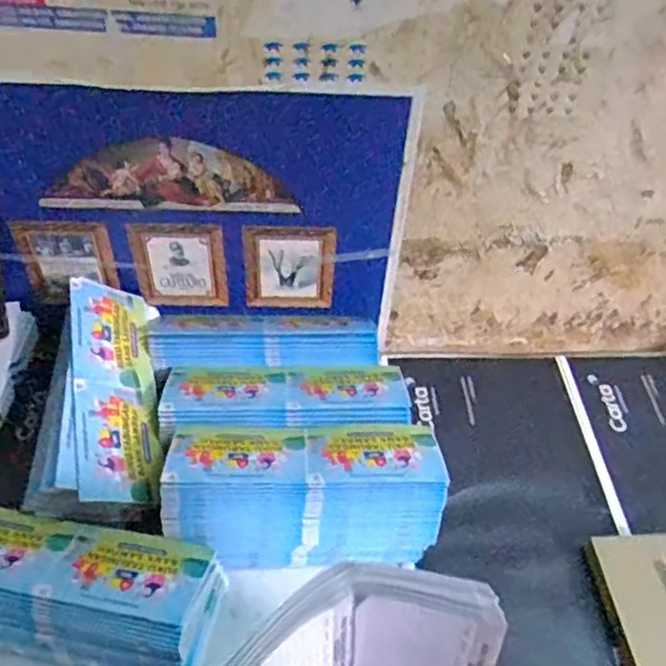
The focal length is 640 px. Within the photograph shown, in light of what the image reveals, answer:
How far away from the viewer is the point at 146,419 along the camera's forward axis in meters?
0.81

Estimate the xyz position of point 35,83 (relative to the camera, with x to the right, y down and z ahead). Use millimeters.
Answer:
(-329, -276, 713)

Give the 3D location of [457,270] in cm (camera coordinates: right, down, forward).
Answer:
(17.7, -8.9, 91.7)

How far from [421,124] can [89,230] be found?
17.76 inches

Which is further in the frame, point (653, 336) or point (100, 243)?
point (653, 336)

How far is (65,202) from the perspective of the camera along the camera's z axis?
0.81m

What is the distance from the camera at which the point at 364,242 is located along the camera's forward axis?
2.886 ft

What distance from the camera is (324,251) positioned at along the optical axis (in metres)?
0.89

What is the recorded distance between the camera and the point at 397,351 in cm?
102.0

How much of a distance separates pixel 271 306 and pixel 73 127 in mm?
356

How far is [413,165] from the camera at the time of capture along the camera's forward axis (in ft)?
2.60

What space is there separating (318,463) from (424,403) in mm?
283

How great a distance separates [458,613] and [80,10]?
0.66m

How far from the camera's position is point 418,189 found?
816mm

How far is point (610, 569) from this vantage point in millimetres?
775

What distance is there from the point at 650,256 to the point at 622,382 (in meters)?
0.21

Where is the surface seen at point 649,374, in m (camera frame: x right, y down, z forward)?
(0.488, 0.064, 0.993)

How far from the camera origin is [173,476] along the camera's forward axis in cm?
68.7

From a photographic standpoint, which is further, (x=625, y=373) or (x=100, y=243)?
(x=625, y=373)

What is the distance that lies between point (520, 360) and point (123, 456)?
0.61 m

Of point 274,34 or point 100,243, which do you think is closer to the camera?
point 274,34

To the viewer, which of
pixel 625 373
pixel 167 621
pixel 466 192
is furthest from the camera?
pixel 625 373

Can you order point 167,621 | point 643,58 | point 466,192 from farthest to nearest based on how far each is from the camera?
point 466,192, point 643,58, point 167,621
